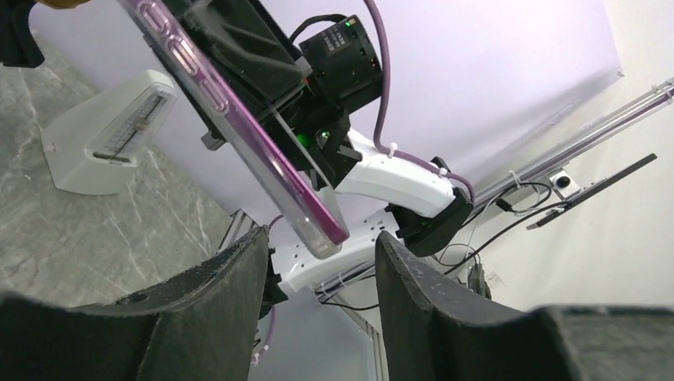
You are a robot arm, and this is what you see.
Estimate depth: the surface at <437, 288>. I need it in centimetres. 8.6 centimetres.
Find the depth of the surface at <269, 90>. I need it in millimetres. 187 millimetres.
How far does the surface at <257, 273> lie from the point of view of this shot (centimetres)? 13.0 centimetres.
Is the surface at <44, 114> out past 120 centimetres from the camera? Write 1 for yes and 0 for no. 0
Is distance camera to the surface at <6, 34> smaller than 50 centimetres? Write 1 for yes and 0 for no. 1
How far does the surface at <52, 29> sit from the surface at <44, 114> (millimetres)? 220 millimetres.
